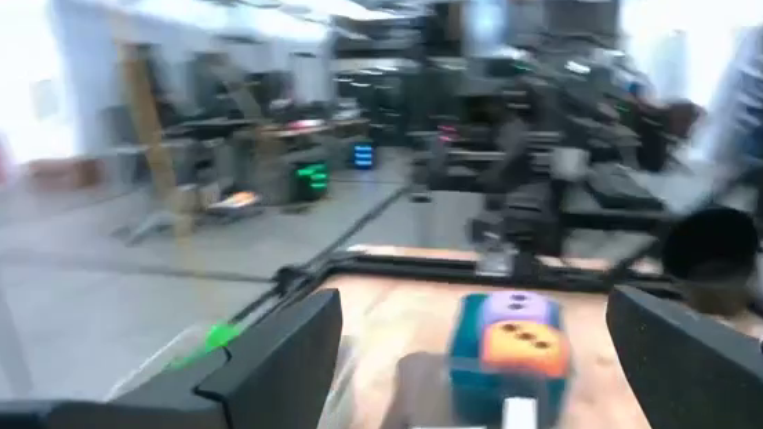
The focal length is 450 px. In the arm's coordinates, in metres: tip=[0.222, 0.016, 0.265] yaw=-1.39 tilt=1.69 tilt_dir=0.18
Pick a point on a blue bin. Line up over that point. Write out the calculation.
Blue bin: pixel (479, 389)
Spot straight below the gripper: below the image
Gap right in the image ~ 0.037 m
Gap up in the image ~ 0.285 m
Image right, in the arm's axes = (cos(yaw), sin(yaw)) = (cos(-1.39), sin(-1.39)) = (0.180, -0.984)
Image up, in the arm's axes = (-sin(yaw), cos(yaw)) = (0.984, 0.180)
Move = gap right * image right + gap up * image up = 0.037 * (0.180, -0.984) + 0.285 * (0.984, 0.180) = (0.287, 0.015) m
New position = tip + move = (0.222, 0.016) + (0.287, 0.015) = (0.509, 0.031) m
Length of the move = sqrt(0.287**2 + 0.015**2) = 0.287 m
Lined up before moving (within 0.02 m)? 0.287 >= 0.02, so no
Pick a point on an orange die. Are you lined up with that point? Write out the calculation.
Orange die: pixel (523, 344)
Spot straight below the gripper: below the image
Gap right in the image ~ 0.083 m
Gap up in the image ~ 0.311 m
Image right, in the arm's axes = (cos(yaw), sin(yaw)) = (cos(-1.39), sin(-1.39)) = (0.180, -0.984)
Image up, in the arm's axes = (-sin(yaw), cos(yaw)) = (0.984, 0.180)
Move = gap right * image right + gap up * image up = 0.083 * (0.180, -0.984) + 0.311 * (0.984, 0.180) = (0.321, -0.026) m
New position = tip + move = (0.222, 0.016) + (0.321, -0.026) = (0.543, -0.010) m
Length of the move = sqrt(0.321**2 + (-0.026)**2) = 0.322 m
Lined up (within 0.02 m)? 0.322 >= 0.02, so no
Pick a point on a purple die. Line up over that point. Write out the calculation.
Purple die: pixel (511, 306)
Spot straight below the gripper: below the image
Gap right in the image ~ 0.087 m
Gap up in the image ~ 0.401 m
Image right, in the arm's axes = (cos(yaw), sin(yaw)) = (cos(-1.39), sin(-1.39)) = (0.180, -0.984)
Image up, in the arm's axes = (-sin(yaw), cos(yaw)) = (0.984, 0.180)
Move = gap right * image right + gap up * image up = 0.087 * (0.180, -0.984) + 0.401 * (0.984, 0.180) = (0.410, -0.013) m
New position = tip + move = (0.222, 0.016) + (0.410, -0.013) = (0.632, 0.003) m
Length of the move = sqrt(0.410**2 + (-0.013)**2) = 0.410 m
Lined up before moving (within 0.02 m)? 0.410 >= 0.02, so no
